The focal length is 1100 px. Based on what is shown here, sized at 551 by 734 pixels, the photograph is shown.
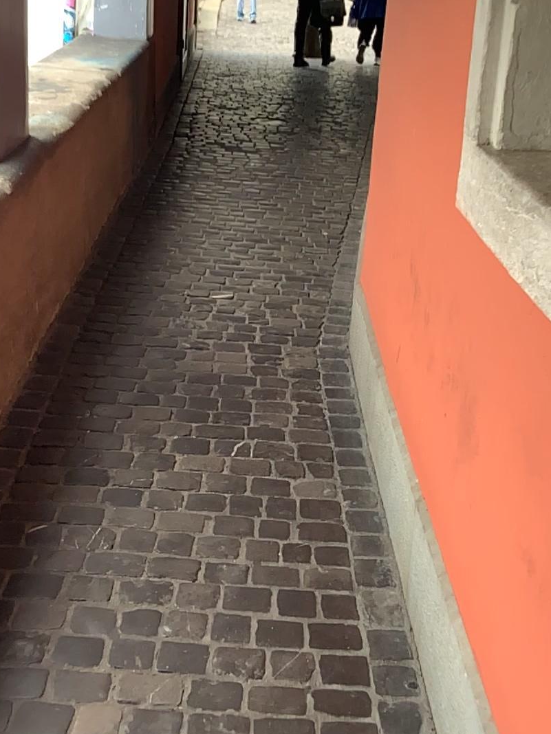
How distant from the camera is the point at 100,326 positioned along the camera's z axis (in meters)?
3.63

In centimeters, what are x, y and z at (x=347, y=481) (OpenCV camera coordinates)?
(18, 29, 275)

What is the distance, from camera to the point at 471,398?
1.93m

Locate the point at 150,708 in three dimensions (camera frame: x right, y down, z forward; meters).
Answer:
(-0.22, 0.59, 1.94)

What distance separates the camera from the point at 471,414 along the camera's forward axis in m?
1.92

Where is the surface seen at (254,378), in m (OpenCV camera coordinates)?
(-0.06, 0.03, 3.32)

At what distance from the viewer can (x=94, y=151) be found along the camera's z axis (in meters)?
4.22

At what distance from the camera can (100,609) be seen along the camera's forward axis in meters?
2.19

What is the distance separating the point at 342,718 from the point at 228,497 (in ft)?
2.60

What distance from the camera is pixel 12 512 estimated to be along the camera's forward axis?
2505mm

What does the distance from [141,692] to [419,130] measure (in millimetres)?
1648

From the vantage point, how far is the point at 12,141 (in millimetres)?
3094

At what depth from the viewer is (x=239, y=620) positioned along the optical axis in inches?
86.2

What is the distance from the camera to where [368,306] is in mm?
3202
